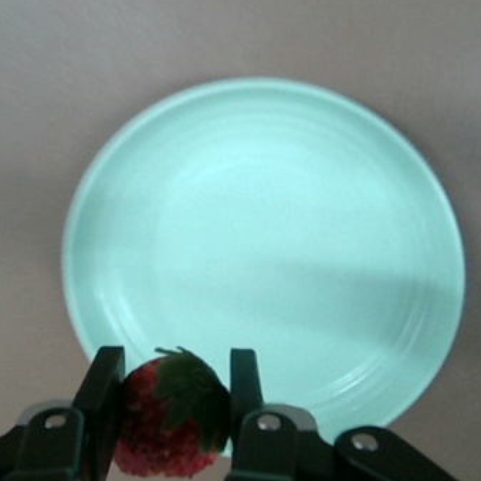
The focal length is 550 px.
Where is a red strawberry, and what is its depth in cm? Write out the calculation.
Position in the image: (175, 426)
Opposite edges: (172, 351), (172, 476)
Span in pixels = 476 - 351 = 125 px
Real span: about 3.0 cm
Depth = focal length * real span / span in pixels = 550 * 3.0 / 125 = 13.2 cm
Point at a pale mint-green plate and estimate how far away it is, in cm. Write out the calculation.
Position in the image: (257, 214)
Opposite edges: (83, 179), (459, 311)
Span in pixels = sqrt((459 - 83)^2 + (311 - 179)^2) = 398 px
Real span: about 19.6 cm
Depth = focal length * real span / span in pixels = 550 * 19.6 / 398 = 27.1 cm
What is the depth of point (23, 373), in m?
0.334
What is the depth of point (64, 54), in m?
0.293
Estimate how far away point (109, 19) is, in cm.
28.5
